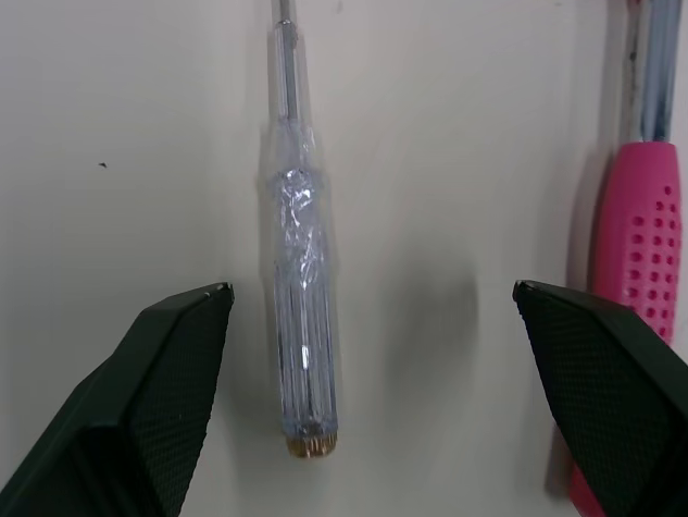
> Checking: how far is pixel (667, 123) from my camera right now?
Approximately 0.115 meters.
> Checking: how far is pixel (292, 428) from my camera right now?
Approximately 0.102 meters.
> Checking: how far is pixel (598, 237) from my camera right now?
Approximately 0.117 meters.
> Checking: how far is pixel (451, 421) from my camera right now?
Approximately 0.118 meters.
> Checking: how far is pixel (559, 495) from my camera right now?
Approximately 0.121 meters.
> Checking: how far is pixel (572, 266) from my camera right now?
Approximately 0.123 meters.
